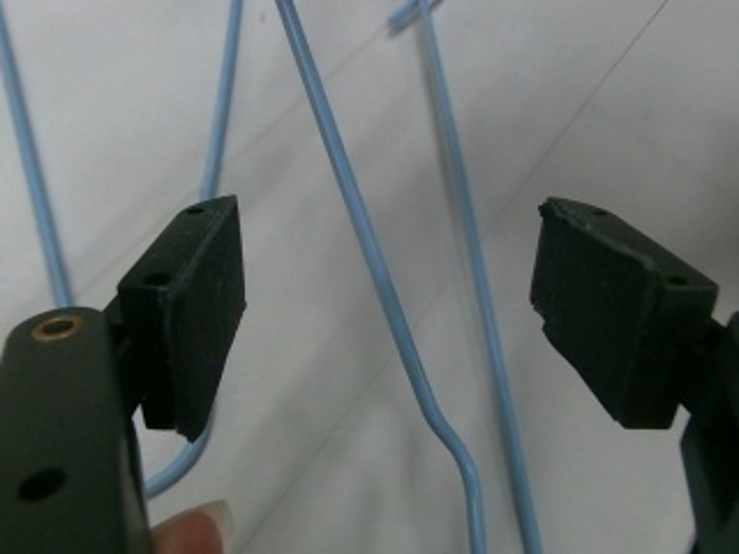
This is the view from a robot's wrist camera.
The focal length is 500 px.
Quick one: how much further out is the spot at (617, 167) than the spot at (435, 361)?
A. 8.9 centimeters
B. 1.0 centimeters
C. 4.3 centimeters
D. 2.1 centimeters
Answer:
C. 4.3 centimeters
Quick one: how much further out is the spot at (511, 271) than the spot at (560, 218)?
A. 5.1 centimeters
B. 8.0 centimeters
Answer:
B. 8.0 centimeters
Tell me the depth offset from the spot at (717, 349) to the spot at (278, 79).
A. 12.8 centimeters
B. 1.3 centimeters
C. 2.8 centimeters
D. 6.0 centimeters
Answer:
A. 12.8 centimeters
